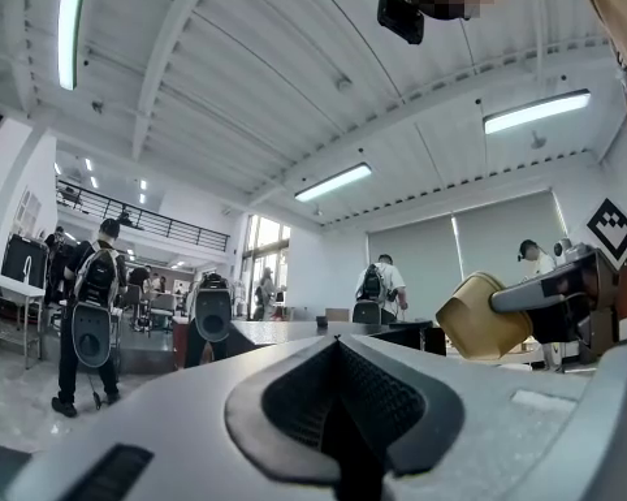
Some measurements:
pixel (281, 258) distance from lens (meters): 4.9
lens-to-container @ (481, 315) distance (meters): 0.2
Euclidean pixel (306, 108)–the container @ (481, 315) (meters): 2.1
